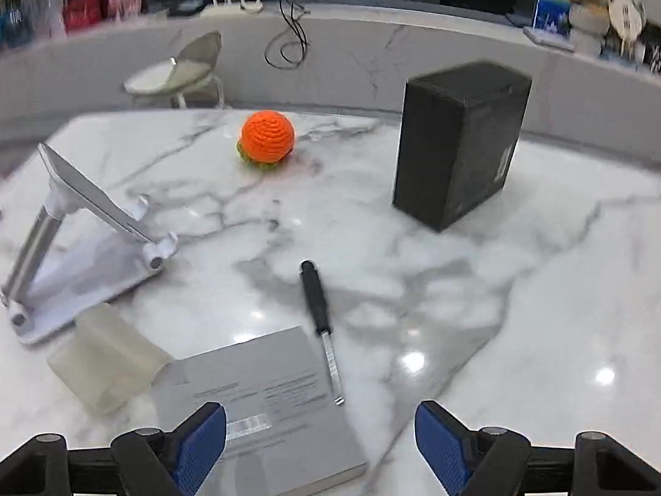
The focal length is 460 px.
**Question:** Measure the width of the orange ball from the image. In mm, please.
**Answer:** Approximately 44 mm.

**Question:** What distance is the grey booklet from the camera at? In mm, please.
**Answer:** It's roughly 196 mm from the lens.

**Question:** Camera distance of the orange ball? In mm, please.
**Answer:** It's roughly 339 mm from the lens.

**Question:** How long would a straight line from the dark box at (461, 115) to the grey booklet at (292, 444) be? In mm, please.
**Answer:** Close to 210 mm.

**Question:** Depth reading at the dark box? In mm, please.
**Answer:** 253 mm.

